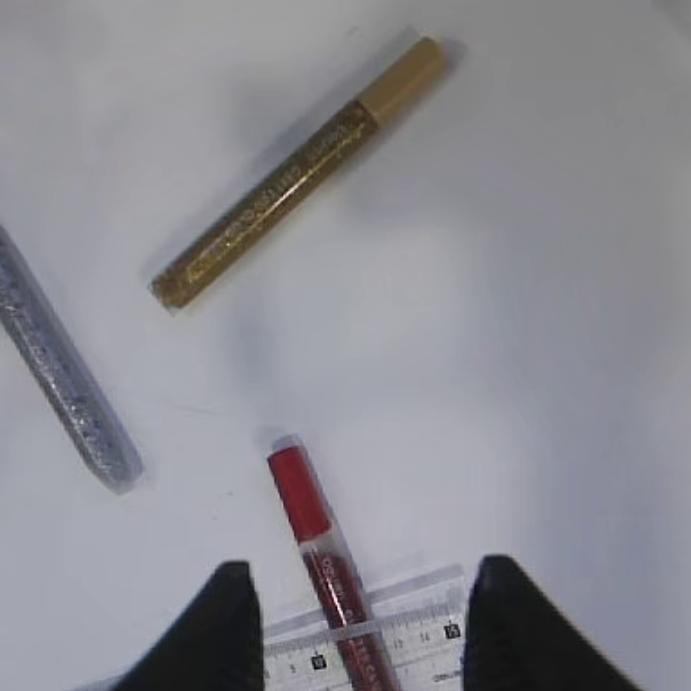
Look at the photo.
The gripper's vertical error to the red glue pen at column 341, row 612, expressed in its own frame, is 12.9cm down.
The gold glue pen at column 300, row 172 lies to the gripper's left.
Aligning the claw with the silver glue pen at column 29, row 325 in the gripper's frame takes 11.3cm left and 3.4cm down.
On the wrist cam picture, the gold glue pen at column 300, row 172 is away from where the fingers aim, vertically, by 1.8cm up.
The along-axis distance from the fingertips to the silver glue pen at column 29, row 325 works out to 20.2cm.
